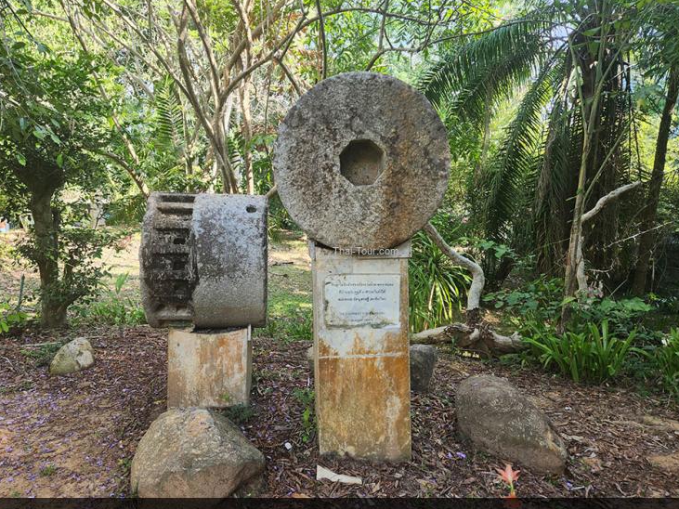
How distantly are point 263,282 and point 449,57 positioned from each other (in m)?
5.43

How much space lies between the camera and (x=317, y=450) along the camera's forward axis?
101 inches

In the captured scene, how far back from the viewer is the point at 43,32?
29.8 ft

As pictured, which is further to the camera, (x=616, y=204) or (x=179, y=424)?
(x=616, y=204)

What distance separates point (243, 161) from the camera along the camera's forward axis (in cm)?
603

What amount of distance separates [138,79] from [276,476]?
17.7 ft

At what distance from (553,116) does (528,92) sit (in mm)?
1024

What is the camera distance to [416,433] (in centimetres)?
280

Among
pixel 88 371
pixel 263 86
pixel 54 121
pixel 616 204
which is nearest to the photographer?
pixel 54 121

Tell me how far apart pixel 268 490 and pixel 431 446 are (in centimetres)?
99

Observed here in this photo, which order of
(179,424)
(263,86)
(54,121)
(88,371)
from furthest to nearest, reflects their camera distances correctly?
(263,86) → (88,371) → (54,121) → (179,424)

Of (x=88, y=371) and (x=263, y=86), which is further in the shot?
(x=263, y=86)

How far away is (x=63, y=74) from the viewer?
12.7 feet

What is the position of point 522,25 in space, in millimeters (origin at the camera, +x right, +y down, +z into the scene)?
(2489, -3117, 6263)

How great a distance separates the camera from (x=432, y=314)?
602cm

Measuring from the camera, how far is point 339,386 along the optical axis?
2.47 meters

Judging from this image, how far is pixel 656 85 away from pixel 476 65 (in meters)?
3.63

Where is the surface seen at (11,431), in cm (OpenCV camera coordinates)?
(-201, 109, 277)

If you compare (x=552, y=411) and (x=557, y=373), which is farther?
(x=557, y=373)

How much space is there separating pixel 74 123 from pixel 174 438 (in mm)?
3234

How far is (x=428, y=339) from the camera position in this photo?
4726mm

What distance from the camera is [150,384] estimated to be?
3423mm

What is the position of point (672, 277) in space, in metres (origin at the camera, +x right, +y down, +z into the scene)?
(4.44, 0.30, 6.16)
